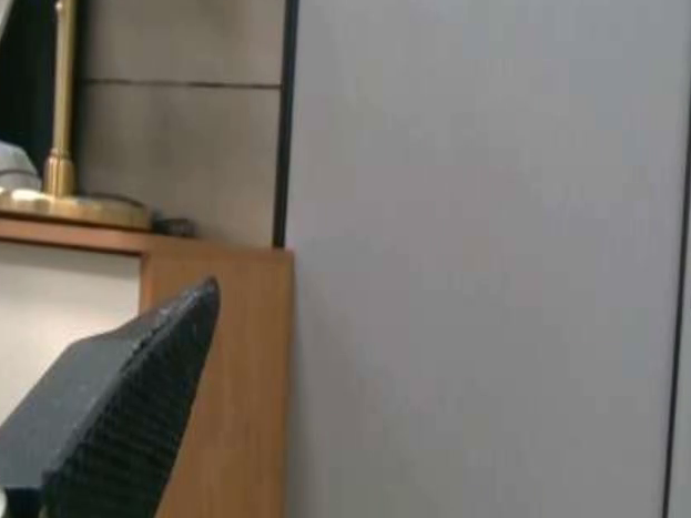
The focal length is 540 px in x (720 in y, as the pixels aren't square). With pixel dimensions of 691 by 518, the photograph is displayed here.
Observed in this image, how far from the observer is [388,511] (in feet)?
2.457

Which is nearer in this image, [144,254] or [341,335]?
[144,254]

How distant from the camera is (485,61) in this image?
0.680 meters

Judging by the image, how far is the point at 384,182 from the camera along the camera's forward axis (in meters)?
0.739

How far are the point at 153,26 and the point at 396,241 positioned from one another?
1.529 ft

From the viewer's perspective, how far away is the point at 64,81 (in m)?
0.745

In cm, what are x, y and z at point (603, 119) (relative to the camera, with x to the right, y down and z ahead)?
(31.3, -12.8, 62.5)

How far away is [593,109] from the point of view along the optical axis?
24.81 inches

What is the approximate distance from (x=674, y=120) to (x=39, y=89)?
2.952 feet

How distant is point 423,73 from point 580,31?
20.1cm

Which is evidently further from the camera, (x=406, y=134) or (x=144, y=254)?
(x=406, y=134)

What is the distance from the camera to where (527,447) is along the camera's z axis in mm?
672

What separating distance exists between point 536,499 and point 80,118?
0.833 meters

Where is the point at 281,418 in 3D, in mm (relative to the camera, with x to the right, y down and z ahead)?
(-90, 172, 784)

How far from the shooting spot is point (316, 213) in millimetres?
780

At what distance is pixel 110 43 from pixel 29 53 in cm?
11.1

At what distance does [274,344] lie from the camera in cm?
74.9

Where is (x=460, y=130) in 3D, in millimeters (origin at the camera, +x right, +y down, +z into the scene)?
(151, -126, 695)

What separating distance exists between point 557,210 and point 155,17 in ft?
2.111

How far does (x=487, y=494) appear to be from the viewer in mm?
694
